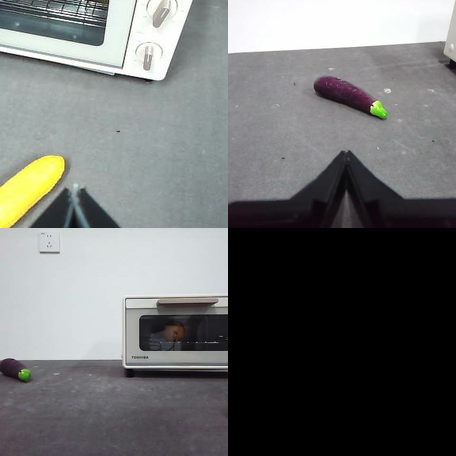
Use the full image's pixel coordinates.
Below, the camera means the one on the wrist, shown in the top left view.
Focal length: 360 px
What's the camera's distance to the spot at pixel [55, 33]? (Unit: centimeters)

51.5 centimeters

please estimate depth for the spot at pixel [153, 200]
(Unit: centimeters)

46.3 centimeters

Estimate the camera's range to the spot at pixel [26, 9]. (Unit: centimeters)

49.5 centimeters

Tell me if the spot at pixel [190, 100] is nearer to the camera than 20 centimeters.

No

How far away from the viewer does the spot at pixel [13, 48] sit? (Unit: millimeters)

541 millimeters

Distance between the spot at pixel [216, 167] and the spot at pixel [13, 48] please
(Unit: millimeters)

343 millimeters

